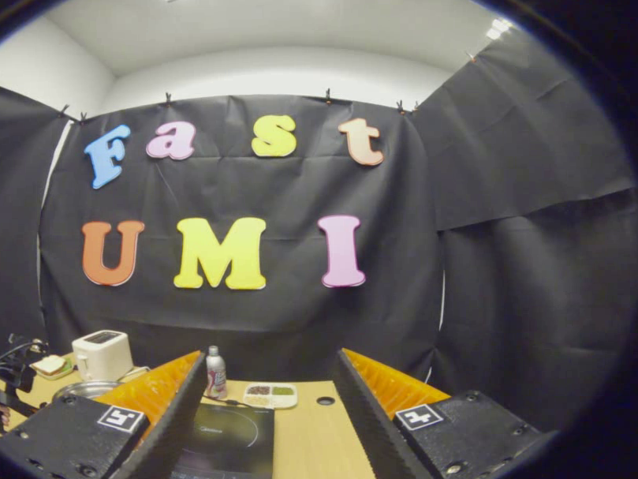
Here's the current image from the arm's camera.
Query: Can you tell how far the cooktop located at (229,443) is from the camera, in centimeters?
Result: About 31.4 cm.
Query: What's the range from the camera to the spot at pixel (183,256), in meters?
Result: Roughly 0.882 m.
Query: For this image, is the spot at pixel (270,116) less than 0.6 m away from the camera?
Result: no
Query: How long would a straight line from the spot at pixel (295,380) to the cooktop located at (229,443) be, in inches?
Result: Roughly 22.1 in.
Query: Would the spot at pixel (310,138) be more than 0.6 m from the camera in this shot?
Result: yes
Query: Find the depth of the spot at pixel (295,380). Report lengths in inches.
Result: 33.2 in, roughly.
